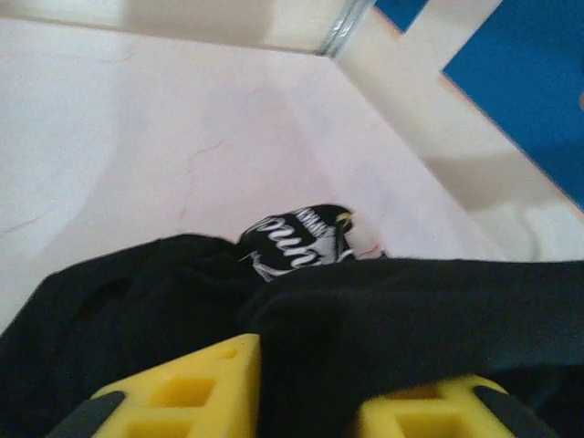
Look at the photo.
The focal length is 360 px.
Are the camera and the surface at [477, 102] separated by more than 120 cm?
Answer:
No.
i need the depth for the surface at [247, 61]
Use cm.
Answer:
61.4
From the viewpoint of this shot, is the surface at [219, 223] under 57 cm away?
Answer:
Yes.
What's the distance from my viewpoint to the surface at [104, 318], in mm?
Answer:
245
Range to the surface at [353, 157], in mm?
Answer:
588
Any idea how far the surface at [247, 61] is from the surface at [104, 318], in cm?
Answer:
50.4
